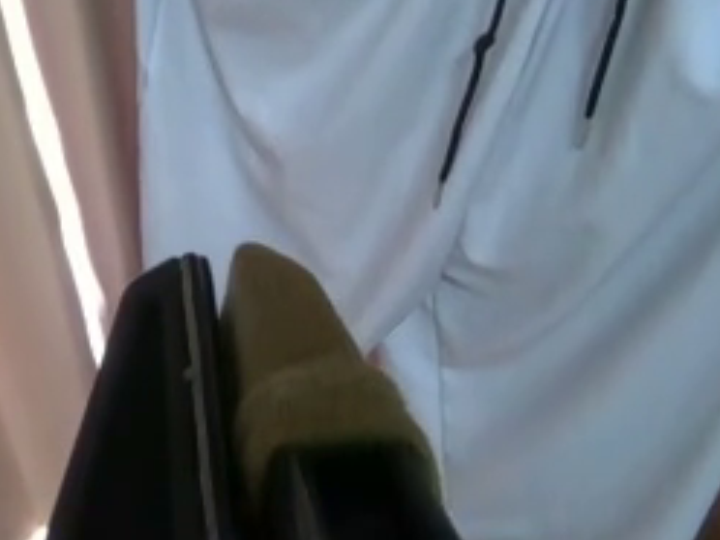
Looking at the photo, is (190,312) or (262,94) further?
(262,94)

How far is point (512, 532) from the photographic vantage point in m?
0.881

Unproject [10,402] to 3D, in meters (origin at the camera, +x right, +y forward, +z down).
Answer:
(-0.393, 1.034, 0.147)

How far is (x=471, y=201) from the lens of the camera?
0.657 meters

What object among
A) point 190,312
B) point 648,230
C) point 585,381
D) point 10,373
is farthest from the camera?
point 10,373

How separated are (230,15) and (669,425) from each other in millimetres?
398

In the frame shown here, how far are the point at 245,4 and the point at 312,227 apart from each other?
184 millimetres

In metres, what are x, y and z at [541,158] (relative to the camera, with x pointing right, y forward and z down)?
(0.101, 0.612, -0.065)

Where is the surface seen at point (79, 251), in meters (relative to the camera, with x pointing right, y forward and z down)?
(-0.255, 0.853, -0.019)

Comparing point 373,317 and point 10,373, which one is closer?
point 373,317

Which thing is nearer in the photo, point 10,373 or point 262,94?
point 262,94

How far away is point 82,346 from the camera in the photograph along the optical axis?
3.056 ft

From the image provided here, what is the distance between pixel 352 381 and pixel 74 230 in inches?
30.42

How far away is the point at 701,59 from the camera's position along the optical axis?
1.682ft

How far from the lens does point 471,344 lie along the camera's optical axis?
30.95 inches

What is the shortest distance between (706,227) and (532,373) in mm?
208

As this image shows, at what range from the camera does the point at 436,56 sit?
23.42 inches

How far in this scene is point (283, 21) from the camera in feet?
2.106

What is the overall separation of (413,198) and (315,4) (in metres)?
0.143

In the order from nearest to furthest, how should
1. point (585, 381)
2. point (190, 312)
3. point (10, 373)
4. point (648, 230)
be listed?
point (190, 312)
point (648, 230)
point (585, 381)
point (10, 373)

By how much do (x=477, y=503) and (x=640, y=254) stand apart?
34.4cm

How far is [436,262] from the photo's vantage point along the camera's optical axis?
2.328 ft

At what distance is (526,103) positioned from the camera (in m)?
0.590
